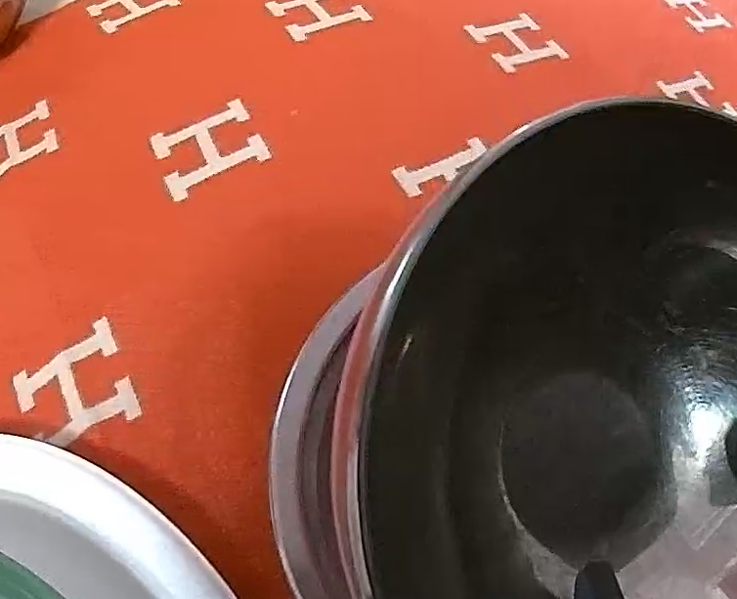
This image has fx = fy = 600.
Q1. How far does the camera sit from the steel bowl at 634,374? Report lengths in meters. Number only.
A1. 0.129

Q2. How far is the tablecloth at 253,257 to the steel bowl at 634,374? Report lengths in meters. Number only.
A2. 0.148

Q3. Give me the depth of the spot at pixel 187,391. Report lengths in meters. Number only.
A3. 0.201

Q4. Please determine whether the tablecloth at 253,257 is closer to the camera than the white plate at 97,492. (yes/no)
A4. no

